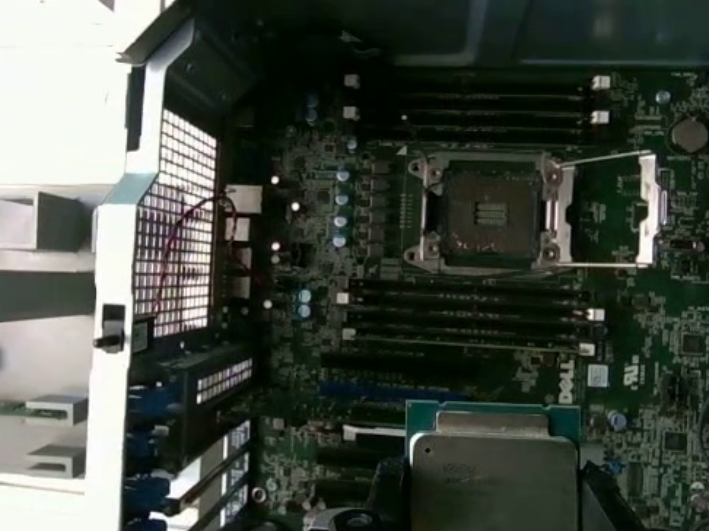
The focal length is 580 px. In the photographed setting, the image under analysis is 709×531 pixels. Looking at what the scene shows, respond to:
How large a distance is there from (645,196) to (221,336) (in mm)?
245

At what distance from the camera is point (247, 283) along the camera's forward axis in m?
0.357

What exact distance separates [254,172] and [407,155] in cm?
9.6

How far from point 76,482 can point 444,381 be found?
26.2 cm

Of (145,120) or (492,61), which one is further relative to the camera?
(492,61)

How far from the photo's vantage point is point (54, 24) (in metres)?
0.410

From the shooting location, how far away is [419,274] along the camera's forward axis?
0.355m

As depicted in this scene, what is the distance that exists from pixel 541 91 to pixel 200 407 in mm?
264

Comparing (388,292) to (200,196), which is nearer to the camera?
(200,196)

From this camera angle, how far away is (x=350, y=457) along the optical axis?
0.356 m

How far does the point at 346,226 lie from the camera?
360mm

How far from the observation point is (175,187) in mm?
291

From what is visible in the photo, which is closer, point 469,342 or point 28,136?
point 469,342

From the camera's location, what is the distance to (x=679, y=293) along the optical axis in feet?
1.093

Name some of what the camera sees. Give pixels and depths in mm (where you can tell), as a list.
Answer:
- motherboard [657,385]: 333 mm
- hinged bracket [645,207]
- cpu [495,514]: 147 mm

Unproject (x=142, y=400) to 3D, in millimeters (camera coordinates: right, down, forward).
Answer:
(-92, 59, 251)

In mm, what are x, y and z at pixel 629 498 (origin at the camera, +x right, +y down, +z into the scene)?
(160, 136, 333)

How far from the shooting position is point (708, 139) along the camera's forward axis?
0.329 metres
